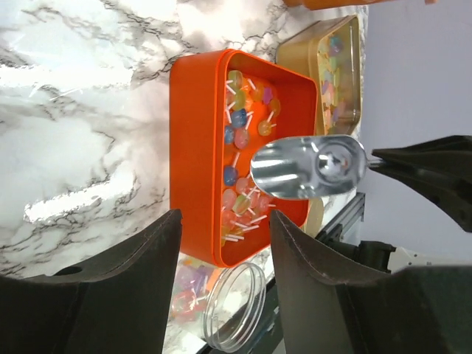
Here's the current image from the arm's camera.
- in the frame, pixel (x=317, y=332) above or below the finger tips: Below.
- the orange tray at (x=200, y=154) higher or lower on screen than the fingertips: Higher.
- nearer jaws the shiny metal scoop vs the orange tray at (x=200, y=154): The orange tray.
